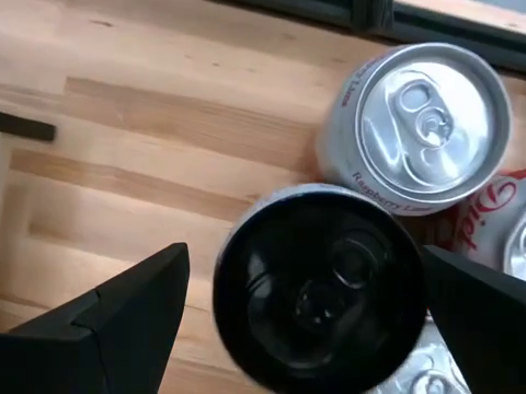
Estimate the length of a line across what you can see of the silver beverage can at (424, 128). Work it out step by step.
Real span ≈ 6.0 cm
Edge pixels: (343, 87), (498, 166)
Span in pixels = √((498 - 343)² + (166 - 87)²) = 174 px
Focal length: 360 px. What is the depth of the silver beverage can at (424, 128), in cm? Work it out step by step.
Distance = focal length × real span / span in pixels = 360 × 6.0 / 174 = 12.4 cm
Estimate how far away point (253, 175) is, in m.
0.238
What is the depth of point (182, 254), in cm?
9.7
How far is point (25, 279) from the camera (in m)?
0.238
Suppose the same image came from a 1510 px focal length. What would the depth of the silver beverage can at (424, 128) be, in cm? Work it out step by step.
Distance = focal length × real span / span in pixels = 1510 × 6.0 / 174 = 52.1 cm
